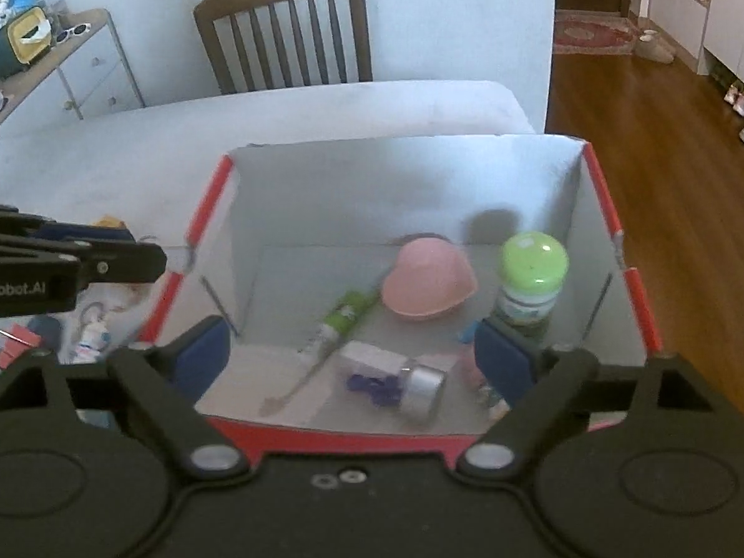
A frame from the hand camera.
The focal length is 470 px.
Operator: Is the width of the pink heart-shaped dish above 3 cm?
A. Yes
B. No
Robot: A
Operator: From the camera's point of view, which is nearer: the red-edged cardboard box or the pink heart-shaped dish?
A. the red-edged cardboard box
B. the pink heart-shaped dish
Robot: A
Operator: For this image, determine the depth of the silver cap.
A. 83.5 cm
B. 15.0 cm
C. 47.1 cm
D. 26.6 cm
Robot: D
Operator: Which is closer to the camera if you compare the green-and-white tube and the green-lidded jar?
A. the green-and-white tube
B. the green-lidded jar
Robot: B
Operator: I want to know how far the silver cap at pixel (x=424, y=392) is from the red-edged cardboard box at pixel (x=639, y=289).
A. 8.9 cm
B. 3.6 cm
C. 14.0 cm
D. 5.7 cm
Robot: C
